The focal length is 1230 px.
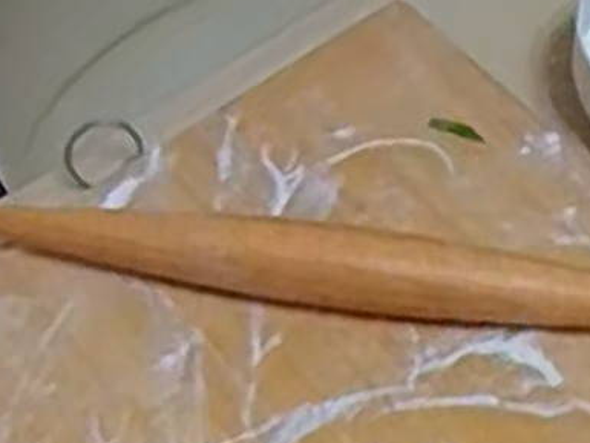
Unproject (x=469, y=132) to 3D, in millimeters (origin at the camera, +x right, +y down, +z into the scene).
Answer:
(78, -40, 547)

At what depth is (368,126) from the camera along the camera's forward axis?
0.547m

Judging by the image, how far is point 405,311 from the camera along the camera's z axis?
1.596 ft

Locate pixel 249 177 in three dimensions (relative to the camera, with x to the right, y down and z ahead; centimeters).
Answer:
(-2.0, -1.9, 53.9)

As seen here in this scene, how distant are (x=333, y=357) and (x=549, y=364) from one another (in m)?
0.086

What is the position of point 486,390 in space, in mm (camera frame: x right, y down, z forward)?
(75, 66, 475)

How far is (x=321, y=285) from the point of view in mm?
485

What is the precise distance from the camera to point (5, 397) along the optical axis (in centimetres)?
47.6

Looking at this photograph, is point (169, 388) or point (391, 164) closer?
point (169, 388)

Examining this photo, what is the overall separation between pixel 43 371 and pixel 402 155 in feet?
0.579

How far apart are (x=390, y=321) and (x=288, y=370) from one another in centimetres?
4.5

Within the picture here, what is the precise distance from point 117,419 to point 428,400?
0.389 feet

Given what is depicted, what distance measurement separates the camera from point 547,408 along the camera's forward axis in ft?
1.545

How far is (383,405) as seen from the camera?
1.551ft

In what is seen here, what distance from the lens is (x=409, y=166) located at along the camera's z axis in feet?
1.760

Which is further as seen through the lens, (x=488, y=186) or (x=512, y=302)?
(x=488, y=186)

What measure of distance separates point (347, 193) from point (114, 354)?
4.72 inches

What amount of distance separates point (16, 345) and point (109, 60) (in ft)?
1.742

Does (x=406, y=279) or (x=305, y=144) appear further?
(x=305, y=144)

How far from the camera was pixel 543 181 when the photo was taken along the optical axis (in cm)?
52.9

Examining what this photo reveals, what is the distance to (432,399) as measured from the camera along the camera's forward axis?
18.63 inches
